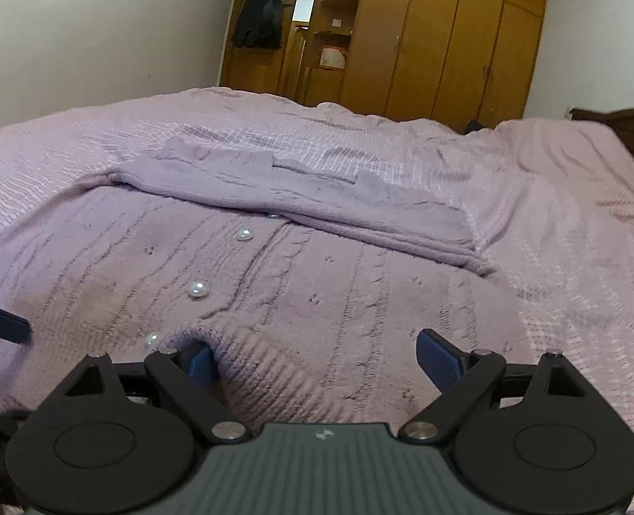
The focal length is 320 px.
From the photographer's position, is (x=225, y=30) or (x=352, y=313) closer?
(x=352, y=313)

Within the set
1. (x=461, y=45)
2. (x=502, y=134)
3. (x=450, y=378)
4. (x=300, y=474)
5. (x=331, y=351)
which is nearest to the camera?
(x=300, y=474)

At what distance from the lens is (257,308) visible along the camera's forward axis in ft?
0.710

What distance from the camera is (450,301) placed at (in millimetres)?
239

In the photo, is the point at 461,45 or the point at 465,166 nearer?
the point at 465,166

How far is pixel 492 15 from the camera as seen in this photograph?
2.012 m

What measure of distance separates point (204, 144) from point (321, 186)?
0.273 meters

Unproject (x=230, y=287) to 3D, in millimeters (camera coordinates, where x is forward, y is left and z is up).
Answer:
(230, 63, -21)

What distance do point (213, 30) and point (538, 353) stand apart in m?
3.580

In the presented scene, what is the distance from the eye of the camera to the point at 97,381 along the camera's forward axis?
72 millimetres

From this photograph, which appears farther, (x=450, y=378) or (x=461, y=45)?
(x=461, y=45)

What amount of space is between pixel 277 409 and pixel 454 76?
3.108 meters

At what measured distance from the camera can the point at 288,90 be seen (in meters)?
3.002

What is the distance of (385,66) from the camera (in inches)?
98.54

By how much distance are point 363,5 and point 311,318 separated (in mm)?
3099

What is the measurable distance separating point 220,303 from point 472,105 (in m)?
3.084

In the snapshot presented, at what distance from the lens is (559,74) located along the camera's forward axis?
1.775m

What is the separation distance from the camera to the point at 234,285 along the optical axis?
23.1 centimetres

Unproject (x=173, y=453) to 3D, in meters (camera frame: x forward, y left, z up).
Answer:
(0.046, 0.026, -0.035)

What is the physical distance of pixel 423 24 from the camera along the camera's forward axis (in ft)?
7.304

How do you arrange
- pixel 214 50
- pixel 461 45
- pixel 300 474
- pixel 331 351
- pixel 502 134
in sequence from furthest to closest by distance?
pixel 214 50 → pixel 461 45 → pixel 502 134 → pixel 331 351 → pixel 300 474

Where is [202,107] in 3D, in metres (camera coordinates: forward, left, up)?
(1.019, 0.411, 0.531)

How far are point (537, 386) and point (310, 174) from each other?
18.90 inches
